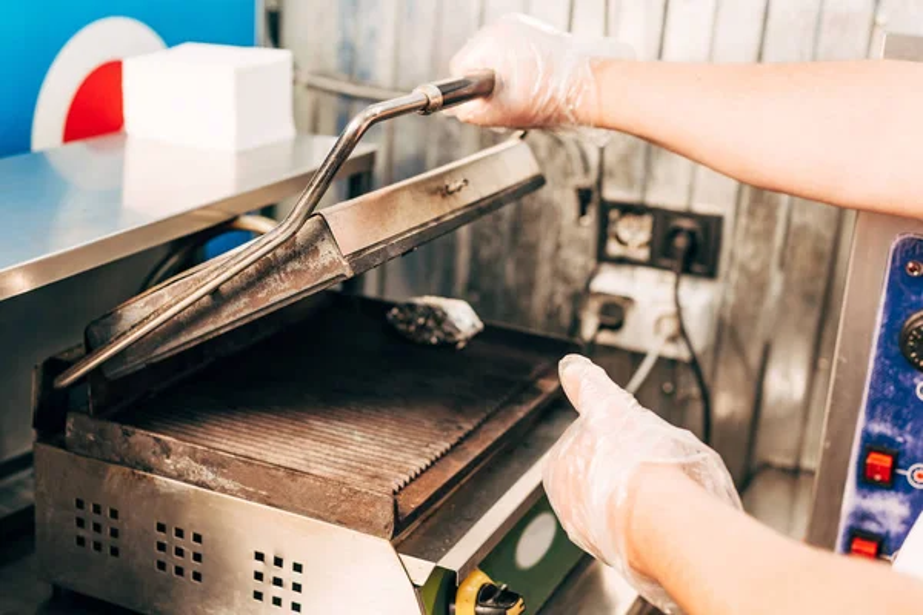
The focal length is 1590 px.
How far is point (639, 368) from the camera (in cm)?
195.6
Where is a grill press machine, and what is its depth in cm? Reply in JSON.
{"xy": [306, 422], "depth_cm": 144.7}
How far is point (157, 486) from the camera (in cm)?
138.6
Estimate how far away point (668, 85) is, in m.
1.52
